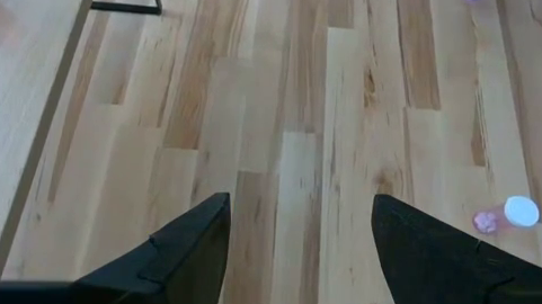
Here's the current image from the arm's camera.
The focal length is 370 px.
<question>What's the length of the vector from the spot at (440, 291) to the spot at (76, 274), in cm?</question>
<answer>Approximately 35.8 centimetres.</answer>
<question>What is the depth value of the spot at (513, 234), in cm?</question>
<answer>Approximately 36.7 centimetres.</answer>
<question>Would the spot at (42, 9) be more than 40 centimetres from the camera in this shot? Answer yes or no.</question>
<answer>No.</answer>
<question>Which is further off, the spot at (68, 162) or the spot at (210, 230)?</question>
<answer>The spot at (68, 162).</answer>
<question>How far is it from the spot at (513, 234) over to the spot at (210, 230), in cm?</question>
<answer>Approximately 39.3 centimetres.</answer>
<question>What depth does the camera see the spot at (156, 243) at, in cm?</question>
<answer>Approximately 7.2 centimetres.</answer>
